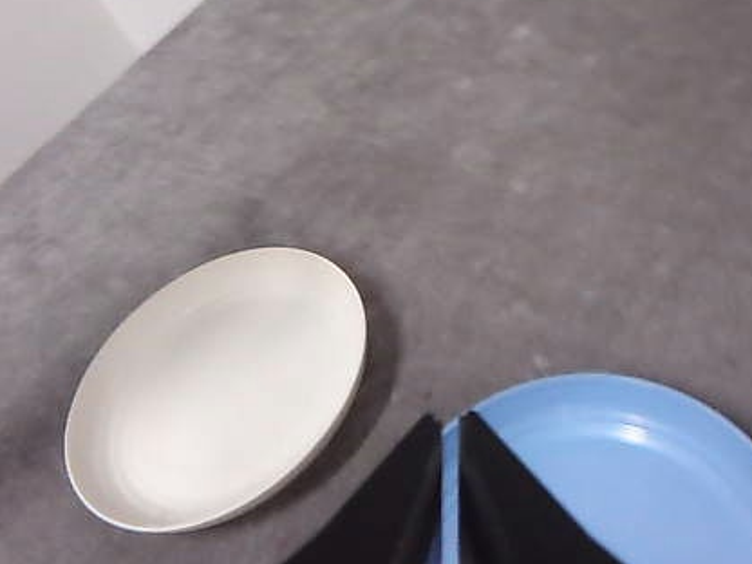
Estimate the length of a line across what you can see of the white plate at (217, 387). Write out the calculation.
Real span ≈ 19.7 cm
Edges: (89, 508), (346, 274)
Span in pixels = sqrt((346 - 89)^2 + (508 - 274)^2) = 348 px
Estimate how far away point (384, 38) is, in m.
0.731
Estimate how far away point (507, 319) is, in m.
0.483
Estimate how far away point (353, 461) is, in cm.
45.6
